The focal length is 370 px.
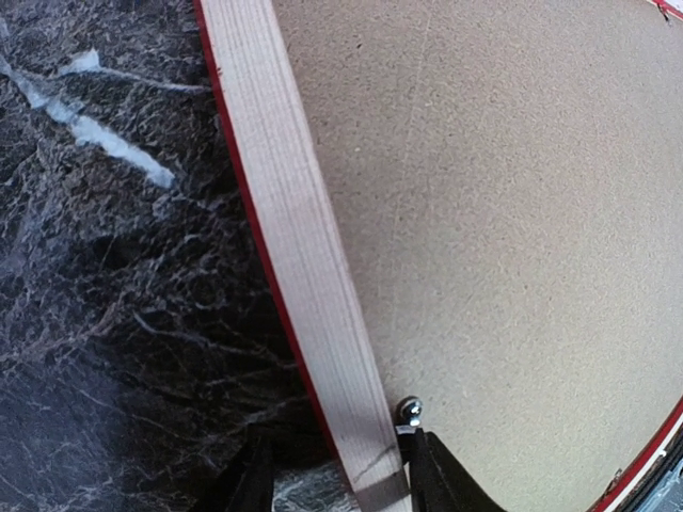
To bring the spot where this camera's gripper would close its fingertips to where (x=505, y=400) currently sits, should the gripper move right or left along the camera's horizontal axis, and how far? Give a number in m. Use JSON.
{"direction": "right", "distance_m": 0.059}

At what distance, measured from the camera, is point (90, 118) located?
72 millimetres

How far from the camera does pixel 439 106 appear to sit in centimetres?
9.6

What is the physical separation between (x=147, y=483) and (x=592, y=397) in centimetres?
18.3

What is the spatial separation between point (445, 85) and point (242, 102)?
59 mm

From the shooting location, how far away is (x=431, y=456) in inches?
2.99

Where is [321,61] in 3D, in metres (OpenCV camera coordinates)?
(-0.003, -0.051, 0.086)

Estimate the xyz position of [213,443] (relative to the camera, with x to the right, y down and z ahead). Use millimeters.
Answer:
(-33, 52, 90)

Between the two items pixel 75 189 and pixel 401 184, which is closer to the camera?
pixel 75 189

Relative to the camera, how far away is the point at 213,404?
3.52 inches

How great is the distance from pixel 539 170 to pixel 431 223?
0.159ft

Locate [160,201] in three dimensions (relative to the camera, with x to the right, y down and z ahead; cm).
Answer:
(-4.1, -1.4, 8.1)

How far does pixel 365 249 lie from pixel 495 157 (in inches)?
2.03

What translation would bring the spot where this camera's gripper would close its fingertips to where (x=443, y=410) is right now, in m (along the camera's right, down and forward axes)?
(0.033, -0.006, 0.013)

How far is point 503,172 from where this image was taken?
104 millimetres

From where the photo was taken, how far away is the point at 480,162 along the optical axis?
3.98 inches

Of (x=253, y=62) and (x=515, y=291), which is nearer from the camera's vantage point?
(x=253, y=62)

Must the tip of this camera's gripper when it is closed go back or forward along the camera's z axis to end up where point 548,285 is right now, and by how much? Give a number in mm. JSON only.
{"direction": "forward", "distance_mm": 21}

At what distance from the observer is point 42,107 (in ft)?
0.221

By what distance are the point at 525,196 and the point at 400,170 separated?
1.84 inches

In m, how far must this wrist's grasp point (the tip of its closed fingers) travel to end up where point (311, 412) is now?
0.014

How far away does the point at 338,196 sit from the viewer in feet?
0.297

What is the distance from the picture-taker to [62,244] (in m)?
0.073

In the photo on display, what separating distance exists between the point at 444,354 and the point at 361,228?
46 mm
